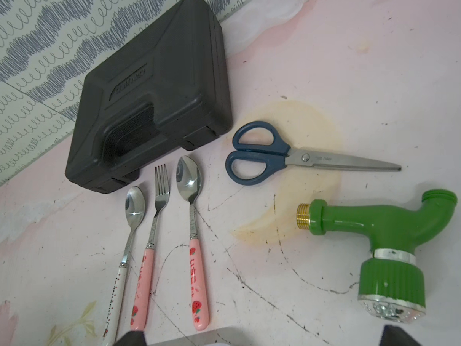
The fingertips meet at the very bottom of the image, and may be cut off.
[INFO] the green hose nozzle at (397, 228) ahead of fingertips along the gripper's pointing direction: 8.3 cm.
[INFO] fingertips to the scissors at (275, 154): Right: 1.3 cm / up: 0.9 cm / forward: 18.7 cm.
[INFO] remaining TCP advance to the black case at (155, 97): 24.2 cm.
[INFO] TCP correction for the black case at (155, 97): Left: 12.1 cm / up: 5.3 cm.
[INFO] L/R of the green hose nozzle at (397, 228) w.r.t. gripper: Right.
